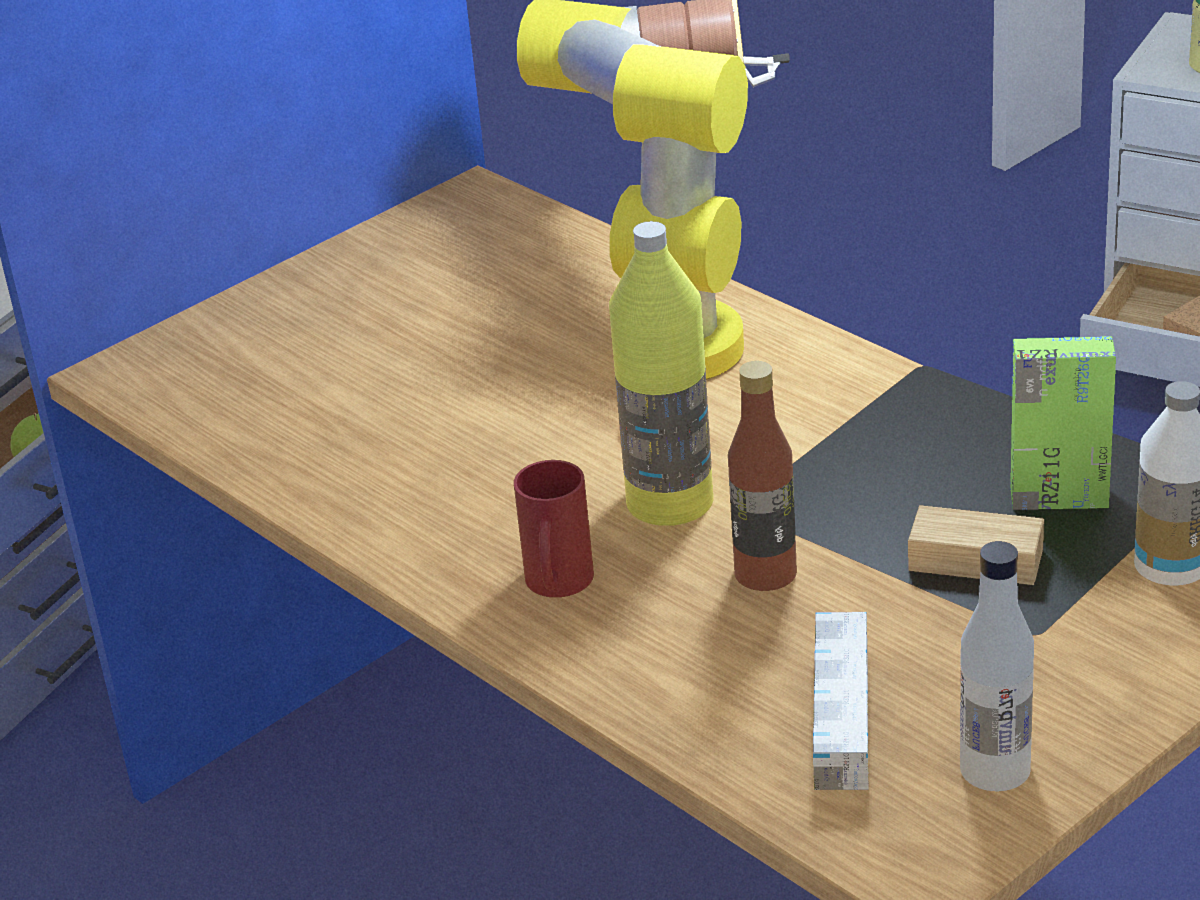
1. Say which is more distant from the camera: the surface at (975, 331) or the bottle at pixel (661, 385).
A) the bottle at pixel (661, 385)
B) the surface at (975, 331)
B
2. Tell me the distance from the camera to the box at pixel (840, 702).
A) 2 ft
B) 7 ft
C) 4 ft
B
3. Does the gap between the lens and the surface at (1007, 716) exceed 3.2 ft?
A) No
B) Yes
B
